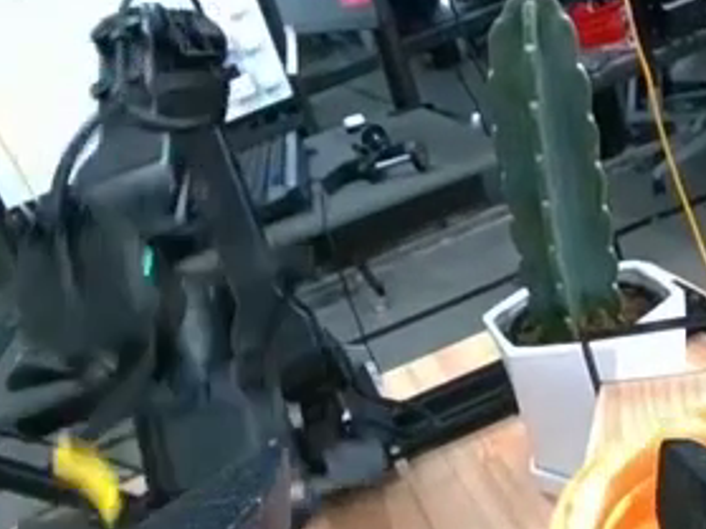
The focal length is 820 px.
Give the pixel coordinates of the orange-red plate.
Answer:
[638,512]

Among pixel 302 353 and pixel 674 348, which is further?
pixel 302 353

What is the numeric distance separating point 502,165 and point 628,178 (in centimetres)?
316.7

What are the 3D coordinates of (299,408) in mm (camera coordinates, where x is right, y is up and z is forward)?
(-48, -132, 740)

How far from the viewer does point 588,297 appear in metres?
0.555

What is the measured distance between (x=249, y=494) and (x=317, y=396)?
664 mm

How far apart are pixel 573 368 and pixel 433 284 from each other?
276.9 cm

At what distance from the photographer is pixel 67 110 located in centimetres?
340.5

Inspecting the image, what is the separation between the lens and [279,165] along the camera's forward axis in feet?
4.137

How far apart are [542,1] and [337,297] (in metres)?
2.977

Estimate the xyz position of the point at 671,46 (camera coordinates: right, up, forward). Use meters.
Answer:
(0.963, 0.654, 2.477)

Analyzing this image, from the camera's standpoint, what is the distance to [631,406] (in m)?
0.429

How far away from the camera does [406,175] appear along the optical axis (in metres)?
1.114

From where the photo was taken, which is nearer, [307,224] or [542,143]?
[542,143]

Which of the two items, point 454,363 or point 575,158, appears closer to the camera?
point 575,158

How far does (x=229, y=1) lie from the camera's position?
333.7cm

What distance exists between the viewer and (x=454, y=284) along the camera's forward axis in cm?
322.2

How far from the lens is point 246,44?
3.377m
